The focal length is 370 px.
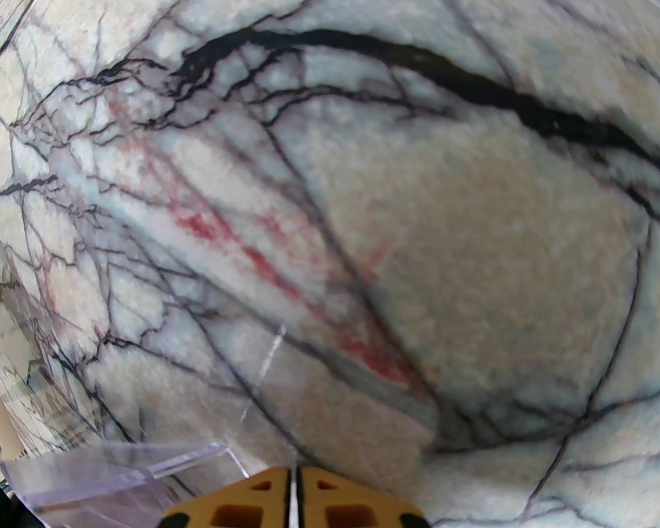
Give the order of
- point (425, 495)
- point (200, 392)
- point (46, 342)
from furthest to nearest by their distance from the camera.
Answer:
point (46, 342) > point (200, 392) > point (425, 495)

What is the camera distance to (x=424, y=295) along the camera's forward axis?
6.6cm

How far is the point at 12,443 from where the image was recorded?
0.361 metres

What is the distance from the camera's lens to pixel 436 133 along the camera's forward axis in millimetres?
58

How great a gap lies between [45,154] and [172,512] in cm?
13.6

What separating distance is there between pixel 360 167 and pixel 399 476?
73 millimetres

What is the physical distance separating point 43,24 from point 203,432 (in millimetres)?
192

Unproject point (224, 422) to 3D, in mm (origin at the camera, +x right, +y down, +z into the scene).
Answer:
(-30, 47, 97)

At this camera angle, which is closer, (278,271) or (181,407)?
(278,271)

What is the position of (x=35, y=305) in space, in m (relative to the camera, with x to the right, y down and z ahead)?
(-0.151, 0.021, 0.139)

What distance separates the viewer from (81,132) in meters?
0.093

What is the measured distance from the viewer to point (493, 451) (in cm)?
6.7

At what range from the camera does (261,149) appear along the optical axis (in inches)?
2.80

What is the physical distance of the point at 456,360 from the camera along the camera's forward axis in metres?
0.066

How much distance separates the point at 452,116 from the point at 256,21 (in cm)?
4.6

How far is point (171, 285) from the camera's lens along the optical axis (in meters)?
0.091

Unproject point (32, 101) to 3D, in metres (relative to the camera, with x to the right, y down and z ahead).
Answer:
(-0.129, -0.075, 0.105)

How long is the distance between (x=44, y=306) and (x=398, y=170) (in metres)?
0.169

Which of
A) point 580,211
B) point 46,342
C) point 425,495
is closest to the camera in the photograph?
point 580,211

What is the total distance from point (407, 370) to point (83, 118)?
0.399ft

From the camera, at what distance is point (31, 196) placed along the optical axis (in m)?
0.117

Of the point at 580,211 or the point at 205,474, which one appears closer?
the point at 580,211

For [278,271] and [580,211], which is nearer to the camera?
[580,211]
